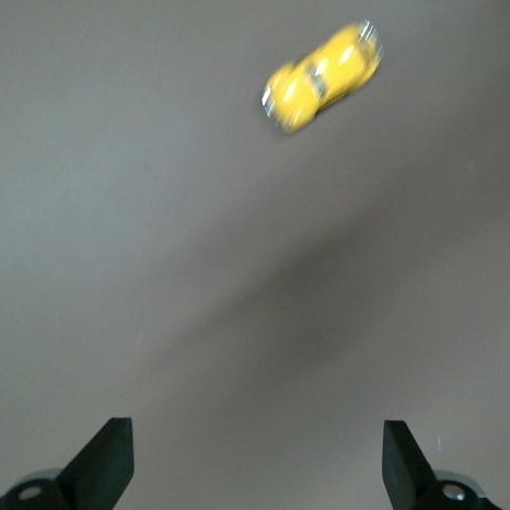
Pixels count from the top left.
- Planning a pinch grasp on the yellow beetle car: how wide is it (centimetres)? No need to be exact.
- Around 4 cm
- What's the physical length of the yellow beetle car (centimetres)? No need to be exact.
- Around 13 cm
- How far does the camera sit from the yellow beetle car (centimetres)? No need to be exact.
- Around 36 cm
